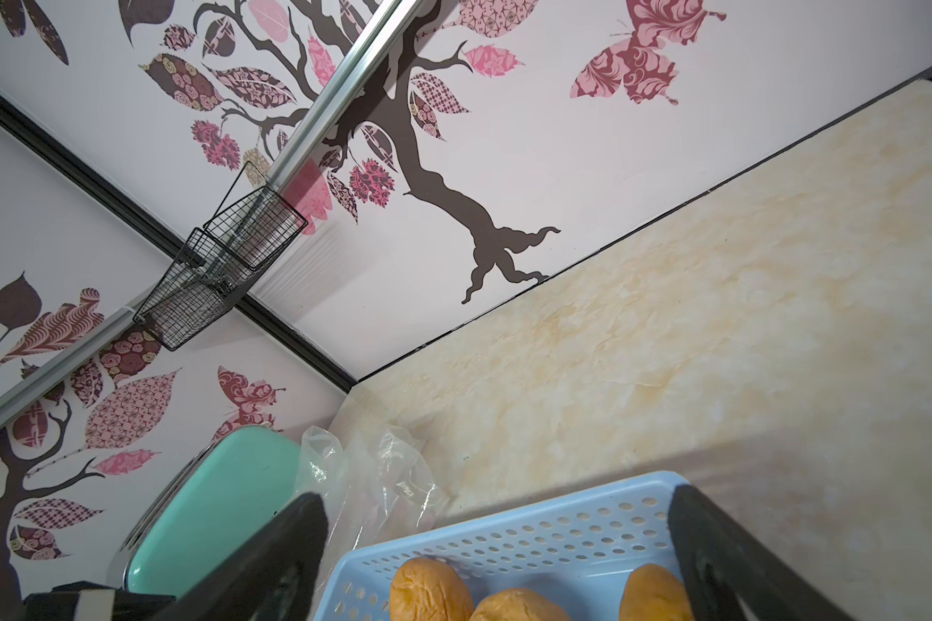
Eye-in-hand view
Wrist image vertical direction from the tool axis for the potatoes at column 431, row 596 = down
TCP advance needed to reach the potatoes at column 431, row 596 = 3.4 inches
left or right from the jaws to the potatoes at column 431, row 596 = left
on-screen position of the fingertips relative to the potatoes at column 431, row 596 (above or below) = above
